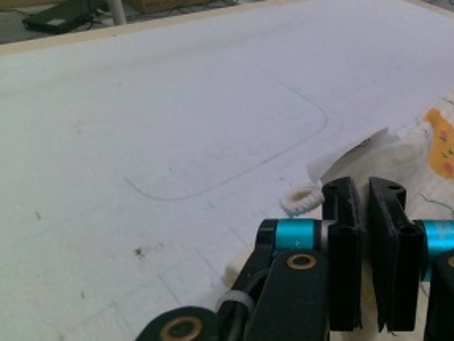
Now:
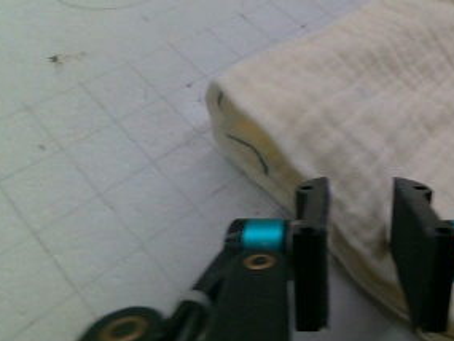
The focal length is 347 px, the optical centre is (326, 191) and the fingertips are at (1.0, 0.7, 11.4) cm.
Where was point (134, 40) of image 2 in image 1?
[203, 228]
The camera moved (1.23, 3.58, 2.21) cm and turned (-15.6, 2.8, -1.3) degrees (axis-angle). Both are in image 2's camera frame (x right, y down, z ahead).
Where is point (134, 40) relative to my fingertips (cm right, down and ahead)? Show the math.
In image 1: (203, 228)
Lens distortion: small
Without the rotation = (203, 228) rotated by (15.6, -2.8, 1.3) degrees = (182, 130)
Disparity in y = 130 − 40 = 90 px
Pixels from centre = 130 − 191 = -61 px
Depth = (focal length × move down − pixels from centre × move ahead) / disparity = (347 × 3.58 − (-61) × 2.21) / 90 = (1242.26 − (-134.81)) / 90 = 1377.07 / 90 = 15.3 cm
Right of the camera = (x − centre x) × depth / focal length = (134 − 326) × 15.3 / 347 = -8.5 cm
Down from the camera = (y − centre y) × depth / focal length = (40 − 191) × 15.3 / 347 = -6.7 cm
Offset = (right, down, depth) − fingertips = (-8.5, -6.7, 15.3) − (1.0, 0.7, 11.4) = (-9.5, -7.4, 3.9) cm
Between the fingers? no
